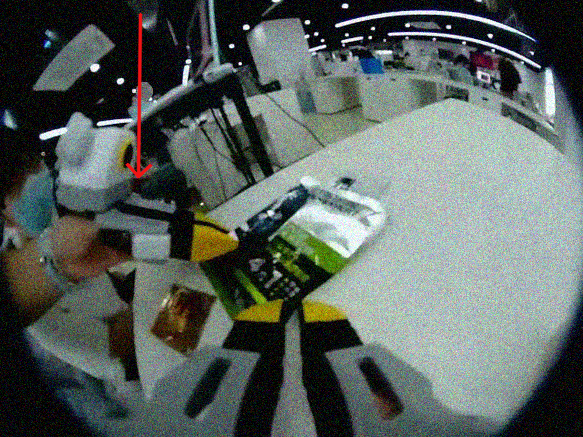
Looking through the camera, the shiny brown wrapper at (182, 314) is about 13.8 centimetres away.
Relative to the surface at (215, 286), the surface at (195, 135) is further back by 111.6 centimetres.
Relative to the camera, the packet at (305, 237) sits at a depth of 16.6 centimetres.
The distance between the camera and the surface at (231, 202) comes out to 25.4 centimetres.
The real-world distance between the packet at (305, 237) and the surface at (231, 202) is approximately 13.5 centimetres.
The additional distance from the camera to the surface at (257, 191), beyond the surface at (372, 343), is 16.4 centimetres.
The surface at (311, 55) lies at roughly 273.3 centimetres from the camera.
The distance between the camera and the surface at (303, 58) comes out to 279.0 centimetres.
